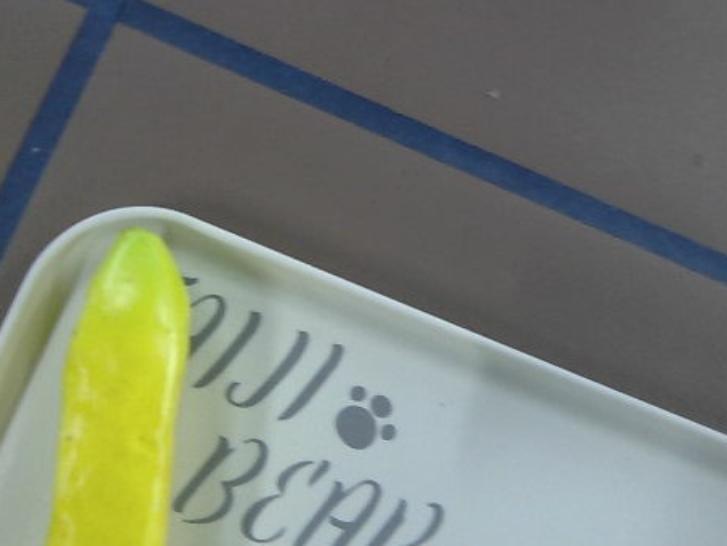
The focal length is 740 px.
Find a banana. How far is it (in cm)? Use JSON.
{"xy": [128, 345], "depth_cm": 20.0}
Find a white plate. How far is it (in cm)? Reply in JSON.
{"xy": [373, 452], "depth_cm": 23.7}
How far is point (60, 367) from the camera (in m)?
0.225
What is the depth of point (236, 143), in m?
0.240
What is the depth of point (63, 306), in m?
0.225
